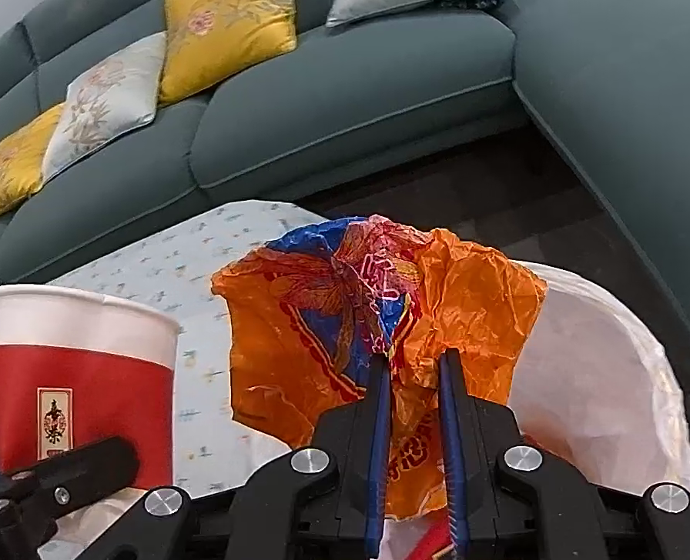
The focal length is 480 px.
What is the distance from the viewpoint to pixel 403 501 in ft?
0.393

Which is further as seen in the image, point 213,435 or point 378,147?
point 378,147

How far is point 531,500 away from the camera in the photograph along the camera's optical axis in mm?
67

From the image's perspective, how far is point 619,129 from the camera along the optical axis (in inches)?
19.49

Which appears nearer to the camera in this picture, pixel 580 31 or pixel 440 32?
pixel 580 31

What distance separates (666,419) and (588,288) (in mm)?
99

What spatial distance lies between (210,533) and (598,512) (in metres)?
0.064

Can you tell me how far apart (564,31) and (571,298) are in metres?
0.639

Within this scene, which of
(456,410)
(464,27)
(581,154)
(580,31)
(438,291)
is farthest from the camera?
(464,27)

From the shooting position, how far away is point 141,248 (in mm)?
575

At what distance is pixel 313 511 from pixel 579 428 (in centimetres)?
34.5

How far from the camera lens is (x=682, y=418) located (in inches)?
7.62

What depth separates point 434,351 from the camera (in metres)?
0.117

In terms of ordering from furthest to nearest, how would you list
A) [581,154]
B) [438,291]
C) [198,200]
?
[198,200] > [581,154] > [438,291]

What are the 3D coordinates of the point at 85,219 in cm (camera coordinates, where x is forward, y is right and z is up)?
(98.4, -60.5, 12.8)

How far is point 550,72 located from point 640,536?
77.0cm

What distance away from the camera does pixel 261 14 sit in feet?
3.382

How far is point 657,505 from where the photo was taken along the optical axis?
5.8 cm

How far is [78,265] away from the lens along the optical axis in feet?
3.378

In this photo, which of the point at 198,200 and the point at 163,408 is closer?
the point at 163,408

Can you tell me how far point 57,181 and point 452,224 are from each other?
1030 millimetres

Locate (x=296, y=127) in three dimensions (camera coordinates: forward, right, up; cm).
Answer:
(88.9, -10.0, 29.2)

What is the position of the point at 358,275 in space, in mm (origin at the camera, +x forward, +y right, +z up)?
(121, 3, 1)
